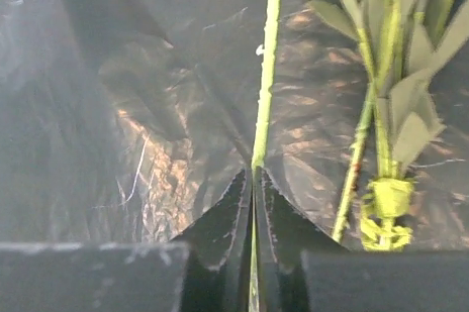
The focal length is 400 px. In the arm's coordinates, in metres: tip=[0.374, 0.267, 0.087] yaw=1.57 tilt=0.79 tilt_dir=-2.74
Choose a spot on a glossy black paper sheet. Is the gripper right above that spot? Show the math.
Glossy black paper sheet: pixel (95, 109)
Spot straight below the gripper: (302, 141)
Gap right in the image ~ -0.145 m
Gap up in the image ~ 0.011 m
Image right, in the arm's axes = (cos(yaw), sin(yaw)) = (cos(1.57), sin(1.57)) = (0.001, 1.000)
Image up, in the arm's axes = (-sin(yaw), cos(yaw)) = (-1.000, 0.001)
Move = gap right * image right + gap up * image up = -0.145 * (0.001, 1.000) + 0.011 * (-1.000, 0.001) = (-0.011, -0.145) m
Goal = tip + move = (0.374, 0.267) + (-0.011, -0.145) = (0.363, 0.122) m
Length of the move = sqrt((-0.011)**2 + (-0.145)**2) = 0.145 m
Lined up (within 0.02 m)? 0.145 >= 0.02, so no
